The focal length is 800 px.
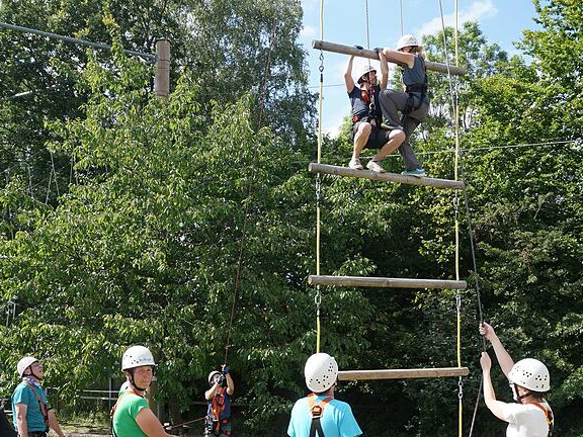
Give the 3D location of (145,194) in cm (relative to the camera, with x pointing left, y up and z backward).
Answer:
(222, 36, -1222)

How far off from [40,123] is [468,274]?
1321 cm

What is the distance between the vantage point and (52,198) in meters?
21.4

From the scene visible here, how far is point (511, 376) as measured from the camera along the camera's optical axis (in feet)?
13.5

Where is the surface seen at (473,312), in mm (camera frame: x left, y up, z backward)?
(-3609, -1859, -15931)

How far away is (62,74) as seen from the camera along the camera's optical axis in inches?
899

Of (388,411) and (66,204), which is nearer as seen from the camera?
(66,204)

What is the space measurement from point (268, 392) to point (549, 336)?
572 centimetres

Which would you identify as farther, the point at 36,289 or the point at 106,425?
the point at 106,425

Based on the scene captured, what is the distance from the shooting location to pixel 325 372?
3855 millimetres

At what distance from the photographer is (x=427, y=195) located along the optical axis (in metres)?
17.5

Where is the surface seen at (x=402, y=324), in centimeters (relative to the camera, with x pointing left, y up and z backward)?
(-238, -228, -1727)

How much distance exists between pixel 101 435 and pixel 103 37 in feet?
40.8

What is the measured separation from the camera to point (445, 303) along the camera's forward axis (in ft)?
52.6

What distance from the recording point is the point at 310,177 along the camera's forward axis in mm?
15537

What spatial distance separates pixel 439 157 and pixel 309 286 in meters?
6.23

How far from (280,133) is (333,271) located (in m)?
9.92

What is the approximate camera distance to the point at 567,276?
52.4 feet

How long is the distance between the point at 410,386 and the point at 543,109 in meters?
6.71

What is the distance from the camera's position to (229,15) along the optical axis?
80.2 ft

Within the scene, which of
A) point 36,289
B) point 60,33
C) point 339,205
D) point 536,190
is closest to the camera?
point 36,289

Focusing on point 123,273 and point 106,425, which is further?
point 106,425

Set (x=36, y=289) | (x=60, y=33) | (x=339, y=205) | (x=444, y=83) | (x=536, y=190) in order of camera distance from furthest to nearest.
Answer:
(x=444, y=83) > (x=60, y=33) > (x=536, y=190) > (x=339, y=205) > (x=36, y=289)
